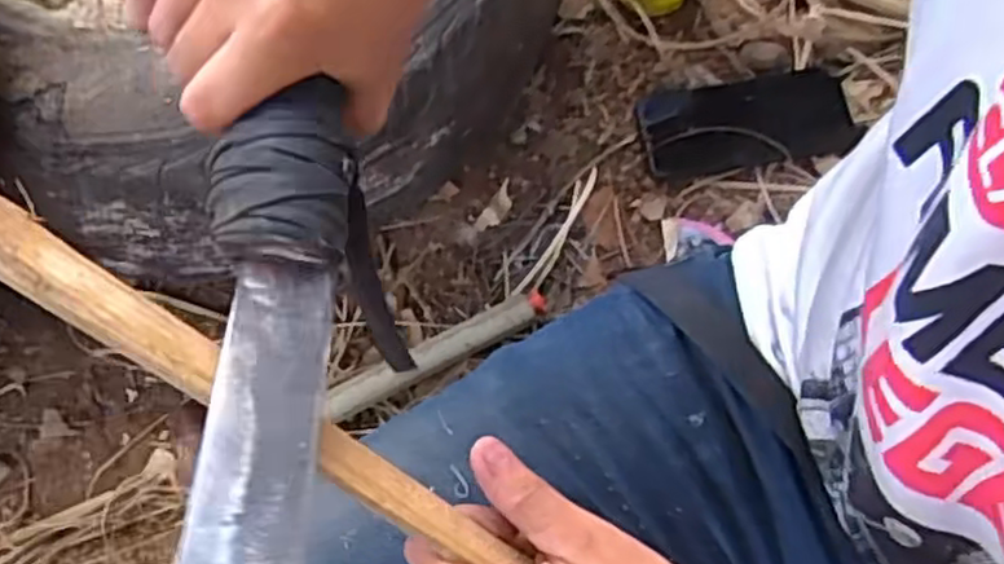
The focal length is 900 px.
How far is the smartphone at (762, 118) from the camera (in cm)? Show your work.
Opposite edges: (640, 139), (847, 106)
Physical size parallel to the image plane ~ 16.6 cm
Size in the image = sqrt((847 - 640)**2 + (139 - 106)**2) = 210 px
Distance from the camera = focal length * physical size / size in the image = 900 * 16.6 / 210 = 71.1 cm
